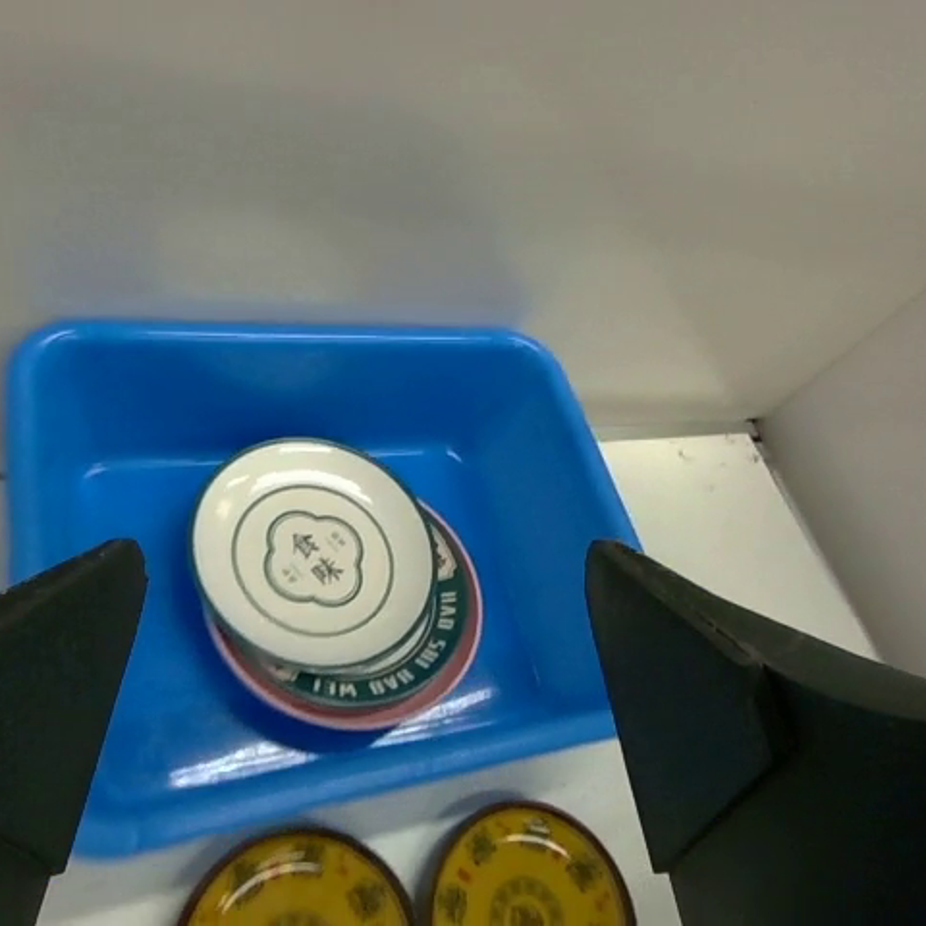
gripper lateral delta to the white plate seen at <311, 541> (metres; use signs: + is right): -0.061
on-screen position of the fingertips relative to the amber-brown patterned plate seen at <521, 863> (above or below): above
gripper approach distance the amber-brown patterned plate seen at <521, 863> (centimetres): 3.2
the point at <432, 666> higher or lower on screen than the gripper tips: lower
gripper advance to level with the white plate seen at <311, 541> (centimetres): 22.9
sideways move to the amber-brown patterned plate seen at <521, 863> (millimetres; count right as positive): 85
